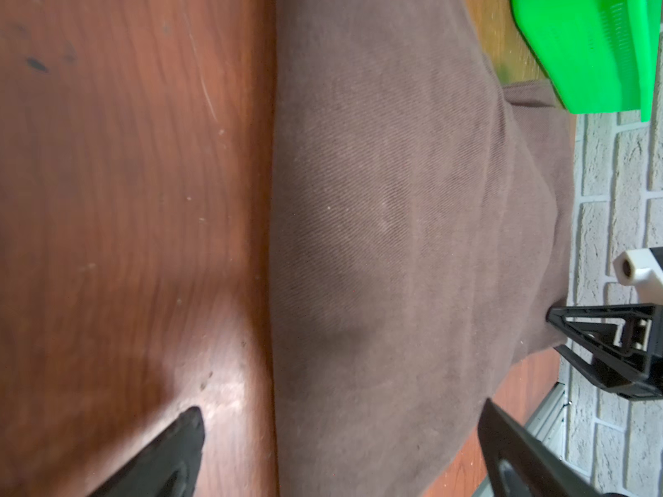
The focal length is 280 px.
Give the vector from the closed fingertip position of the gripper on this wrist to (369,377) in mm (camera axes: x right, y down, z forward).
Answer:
(13, -2, 26)

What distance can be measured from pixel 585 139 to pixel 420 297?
0.708 m

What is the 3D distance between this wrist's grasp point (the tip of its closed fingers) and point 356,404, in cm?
2.6

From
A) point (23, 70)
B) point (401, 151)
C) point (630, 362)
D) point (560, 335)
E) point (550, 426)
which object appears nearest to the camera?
point (23, 70)

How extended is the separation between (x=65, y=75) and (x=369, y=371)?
0.139m

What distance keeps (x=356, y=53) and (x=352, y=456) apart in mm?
150

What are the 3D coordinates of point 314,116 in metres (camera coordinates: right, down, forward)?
(-0.006, -0.043, 0.099)

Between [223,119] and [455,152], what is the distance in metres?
0.111

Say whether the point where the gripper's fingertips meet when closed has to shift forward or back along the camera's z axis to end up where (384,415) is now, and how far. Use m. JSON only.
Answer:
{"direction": "forward", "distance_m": 0.035}

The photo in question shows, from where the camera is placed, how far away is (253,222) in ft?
0.398

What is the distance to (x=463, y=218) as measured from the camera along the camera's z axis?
0.155 m

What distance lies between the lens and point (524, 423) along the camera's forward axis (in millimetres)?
408

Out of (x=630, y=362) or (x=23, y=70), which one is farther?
(x=630, y=362)

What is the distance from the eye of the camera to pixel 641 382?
24.5 cm

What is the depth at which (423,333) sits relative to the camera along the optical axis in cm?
14.2

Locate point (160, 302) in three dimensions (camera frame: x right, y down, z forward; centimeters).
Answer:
(-6.0, 1.8, 10.1)

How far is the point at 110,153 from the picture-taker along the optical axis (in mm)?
93

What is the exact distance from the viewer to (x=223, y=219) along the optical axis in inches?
4.48

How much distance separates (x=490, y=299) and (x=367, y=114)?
6.12 inches

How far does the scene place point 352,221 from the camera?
0.346ft

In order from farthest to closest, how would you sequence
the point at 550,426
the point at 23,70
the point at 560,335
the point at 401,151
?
the point at 550,426 → the point at 560,335 → the point at 401,151 → the point at 23,70

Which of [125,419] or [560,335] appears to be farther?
[560,335]

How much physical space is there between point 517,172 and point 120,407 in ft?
0.815

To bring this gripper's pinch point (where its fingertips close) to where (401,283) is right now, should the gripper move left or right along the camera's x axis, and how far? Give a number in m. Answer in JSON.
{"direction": "right", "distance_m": 0.029}

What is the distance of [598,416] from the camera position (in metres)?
0.565

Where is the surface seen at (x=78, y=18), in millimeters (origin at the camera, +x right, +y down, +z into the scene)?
(-74, -64, 88)
